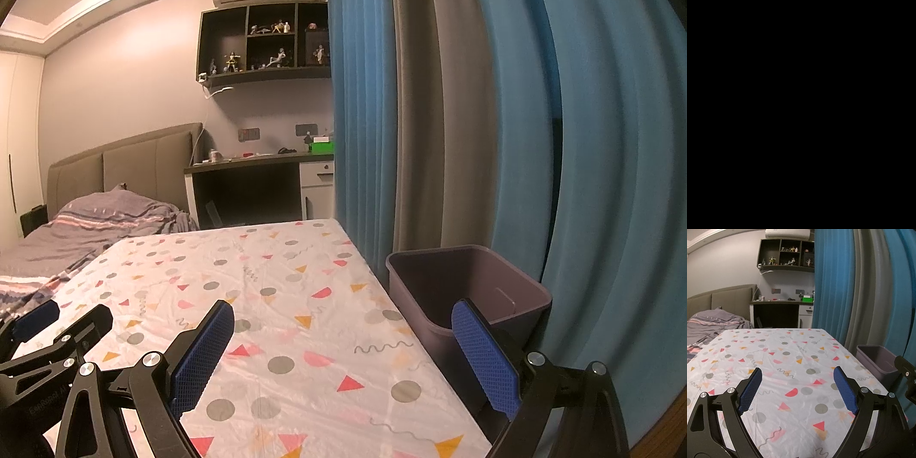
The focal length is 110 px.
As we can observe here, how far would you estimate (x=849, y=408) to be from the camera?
6.7cm

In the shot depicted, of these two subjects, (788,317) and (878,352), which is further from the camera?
(788,317)

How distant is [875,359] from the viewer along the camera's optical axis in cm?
51.8

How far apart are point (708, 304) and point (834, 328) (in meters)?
2.072

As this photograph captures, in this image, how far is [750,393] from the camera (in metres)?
0.077

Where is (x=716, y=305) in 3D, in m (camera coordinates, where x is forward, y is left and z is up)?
(1.345, 1.479, 0.659)

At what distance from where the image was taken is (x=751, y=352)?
0.418 metres

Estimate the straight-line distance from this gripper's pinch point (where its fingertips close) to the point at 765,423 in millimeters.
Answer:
154

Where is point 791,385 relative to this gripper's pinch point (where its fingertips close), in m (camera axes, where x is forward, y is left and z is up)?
(0.151, 0.025, -0.085)

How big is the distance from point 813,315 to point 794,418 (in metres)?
1.399

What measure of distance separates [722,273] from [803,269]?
156.5cm

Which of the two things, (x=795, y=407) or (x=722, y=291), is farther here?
(x=722, y=291)

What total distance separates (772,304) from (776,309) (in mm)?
105

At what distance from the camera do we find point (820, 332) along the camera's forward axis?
28.89 inches

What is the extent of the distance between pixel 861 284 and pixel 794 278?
157.1cm

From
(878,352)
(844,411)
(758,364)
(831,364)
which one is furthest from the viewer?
(878,352)

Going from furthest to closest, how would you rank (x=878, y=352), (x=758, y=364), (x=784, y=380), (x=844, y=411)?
(x=878, y=352), (x=758, y=364), (x=784, y=380), (x=844, y=411)

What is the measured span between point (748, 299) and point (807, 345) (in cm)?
147.5

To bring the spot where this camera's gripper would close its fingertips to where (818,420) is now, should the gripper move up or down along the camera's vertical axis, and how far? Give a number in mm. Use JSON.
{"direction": "down", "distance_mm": 134}

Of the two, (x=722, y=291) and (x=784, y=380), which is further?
(x=722, y=291)

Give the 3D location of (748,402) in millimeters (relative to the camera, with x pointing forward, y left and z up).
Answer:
(70, 42, -48)

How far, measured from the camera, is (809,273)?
5.626 ft

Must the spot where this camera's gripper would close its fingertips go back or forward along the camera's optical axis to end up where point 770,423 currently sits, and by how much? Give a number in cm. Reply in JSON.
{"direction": "forward", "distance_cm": 3.8}

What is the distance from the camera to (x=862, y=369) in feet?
1.174

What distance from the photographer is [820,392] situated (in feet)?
0.871

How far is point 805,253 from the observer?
1.362 m

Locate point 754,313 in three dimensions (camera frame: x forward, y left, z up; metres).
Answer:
(1.394, 0.662, 0.431)
